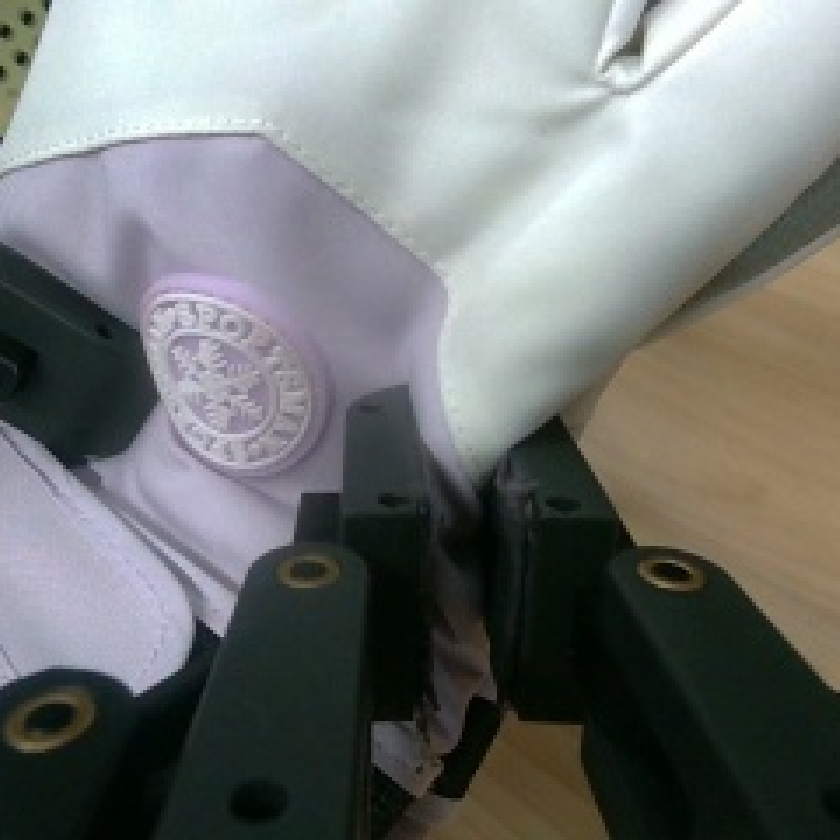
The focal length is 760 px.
<question>How wide does the round embossed badge measure? Tell me briefly.</question>
<answer>For the round embossed badge, the width is 2.7 centimetres.</answer>
